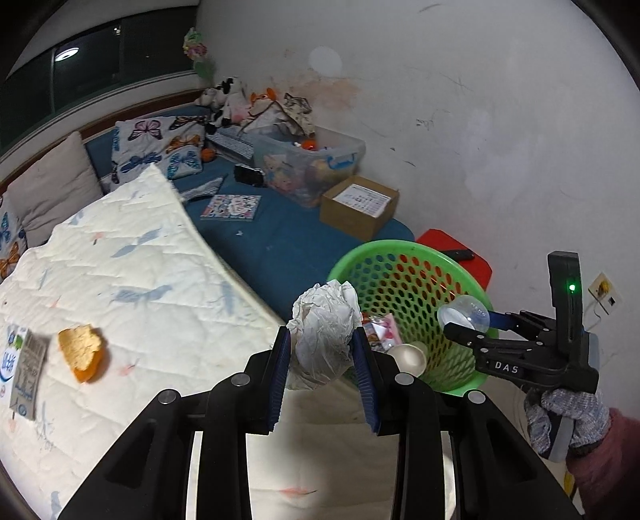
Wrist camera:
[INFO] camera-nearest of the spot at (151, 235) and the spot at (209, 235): The spot at (151, 235).
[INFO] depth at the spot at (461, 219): 31 in.
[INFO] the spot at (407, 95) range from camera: 27 in.
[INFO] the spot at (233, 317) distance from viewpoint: 9 in.
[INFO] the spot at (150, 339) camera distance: 8 in.
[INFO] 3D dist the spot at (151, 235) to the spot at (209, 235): 20 in.
